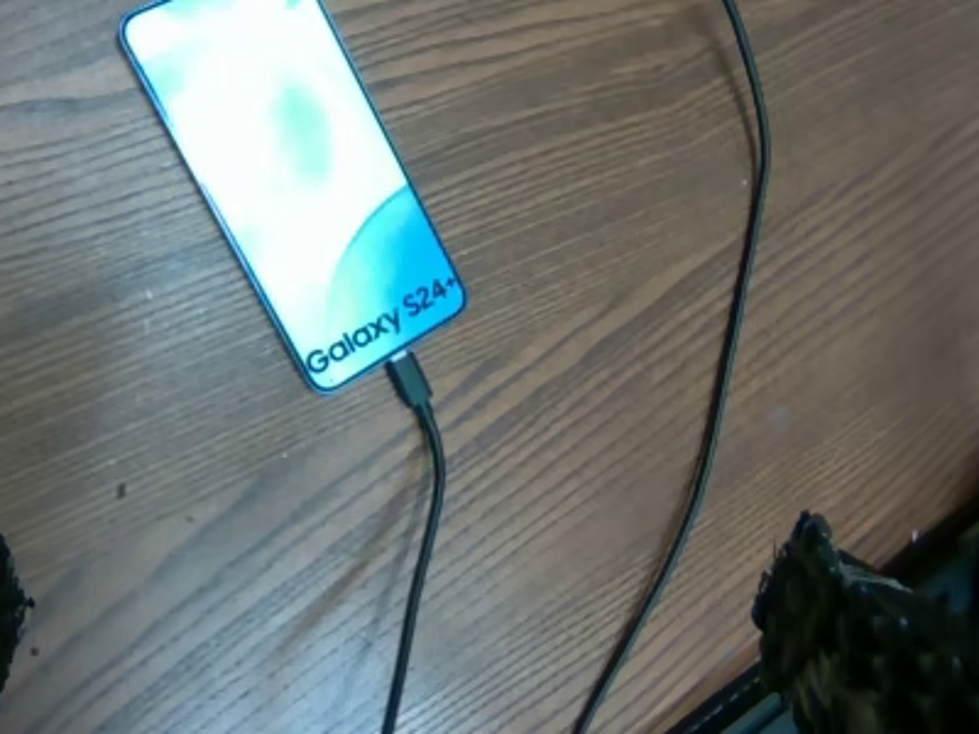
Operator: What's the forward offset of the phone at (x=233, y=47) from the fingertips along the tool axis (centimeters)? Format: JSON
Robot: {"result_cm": 23.3}
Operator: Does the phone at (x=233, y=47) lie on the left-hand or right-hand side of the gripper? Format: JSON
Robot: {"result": "left"}
